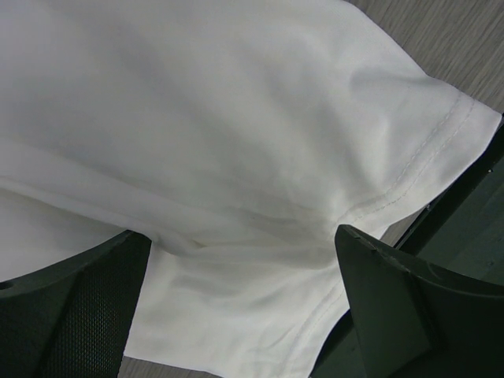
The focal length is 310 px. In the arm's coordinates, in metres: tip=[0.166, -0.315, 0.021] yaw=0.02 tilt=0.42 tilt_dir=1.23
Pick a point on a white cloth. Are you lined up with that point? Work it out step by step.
White cloth: pixel (228, 130)
Where the gripper would land: (244, 225)
Error right in the picture ~ -0.007 m
Error up in the picture ~ 0.048 m
Picture right, in the arm's axes = (cos(yaw), sin(yaw)) = (cos(0.02), sin(0.02)) = (1.000, 0.020)
Picture up, in the arm's axes = (-sin(yaw), cos(yaw)) = (-0.020, 1.000)
Move = error right * picture right + error up * picture up = -0.007 * (1.000, 0.020) + 0.048 * (-0.020, 1.000) = (-0.008, 0.048) m
New position = tip + move = (0.166, -0.315) + (-0.008, 0.048) = (0.158, -0.267) m
Length of the move = sqrt((-0.008)**2 + 0.048**2) = 0.049 m
Lined up (within 0.02 m)? 0.049 >= 0.02, so no
